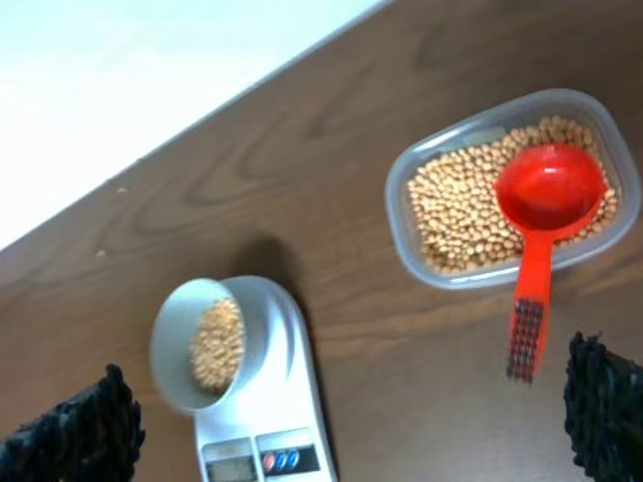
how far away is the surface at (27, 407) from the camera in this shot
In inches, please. approx. 27.0 in
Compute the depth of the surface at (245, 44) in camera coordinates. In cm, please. approx. 49.2 cm
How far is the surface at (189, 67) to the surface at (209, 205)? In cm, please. approx. 16.4 cm
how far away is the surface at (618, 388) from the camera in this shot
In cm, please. approx. 7.5 cm
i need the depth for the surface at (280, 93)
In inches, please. approx. 20.6 in
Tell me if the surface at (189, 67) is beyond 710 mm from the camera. no
